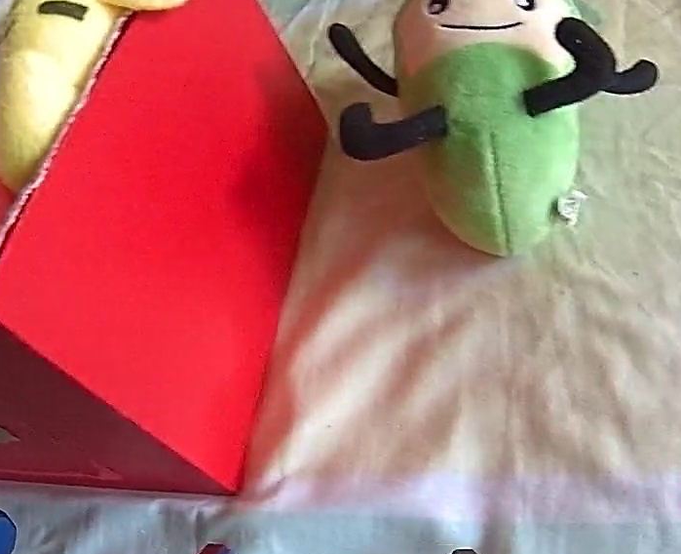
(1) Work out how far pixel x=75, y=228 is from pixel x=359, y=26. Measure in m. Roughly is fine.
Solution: Approximately 0.26m.
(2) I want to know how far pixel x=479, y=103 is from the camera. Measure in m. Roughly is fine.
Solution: Approximately 0.24m.
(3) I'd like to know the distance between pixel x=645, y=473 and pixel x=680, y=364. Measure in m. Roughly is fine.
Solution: Approximately 0.04m.
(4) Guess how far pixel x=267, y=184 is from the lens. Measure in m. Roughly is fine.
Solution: Approximately 0.30m.
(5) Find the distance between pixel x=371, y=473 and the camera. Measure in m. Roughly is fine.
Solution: Approximately 0.24m.
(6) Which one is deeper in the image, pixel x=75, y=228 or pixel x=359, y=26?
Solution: Pixel x=359, y=26.
